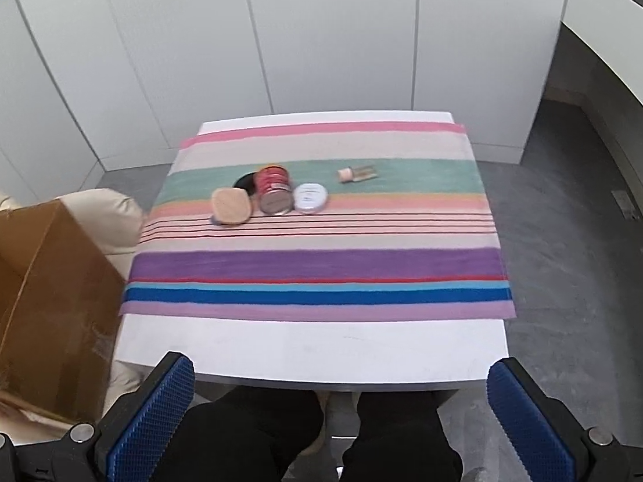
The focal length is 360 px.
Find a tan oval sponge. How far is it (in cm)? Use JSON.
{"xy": [231, 206], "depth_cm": 54.4}
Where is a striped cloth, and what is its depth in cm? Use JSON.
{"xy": [319, 272], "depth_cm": 49.6}
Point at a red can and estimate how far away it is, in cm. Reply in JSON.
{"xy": [275, 187], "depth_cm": 52.2}
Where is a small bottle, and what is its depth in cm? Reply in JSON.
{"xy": [357, 173], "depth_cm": 59.6}
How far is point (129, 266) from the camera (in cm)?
57.5
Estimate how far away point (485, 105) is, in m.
1.044
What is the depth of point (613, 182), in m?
1.167
